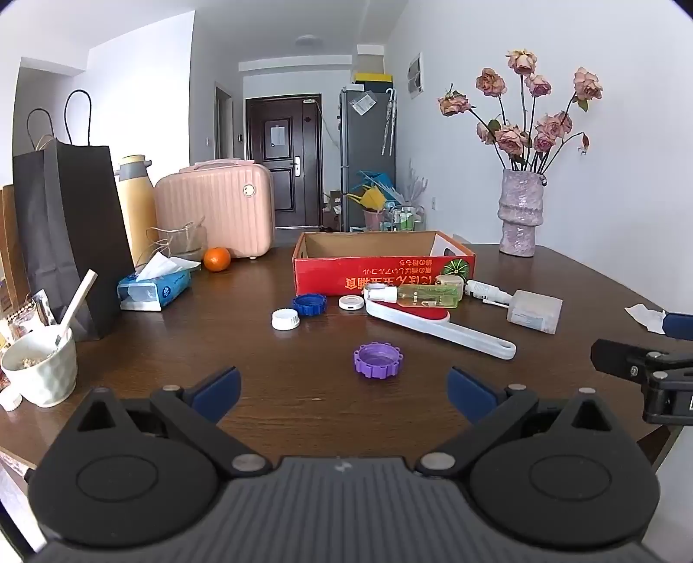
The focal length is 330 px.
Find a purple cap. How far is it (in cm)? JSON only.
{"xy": [379, 360], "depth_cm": 37.2}
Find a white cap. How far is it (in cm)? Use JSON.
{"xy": [285, 319], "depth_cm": 46.4}
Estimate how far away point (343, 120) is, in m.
3.028
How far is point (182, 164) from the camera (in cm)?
258.7
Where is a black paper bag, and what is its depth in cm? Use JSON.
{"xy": [70, 227], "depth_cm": 35.4}
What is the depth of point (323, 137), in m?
4.638
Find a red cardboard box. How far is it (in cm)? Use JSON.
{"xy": [330, 263], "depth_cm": 54.9}
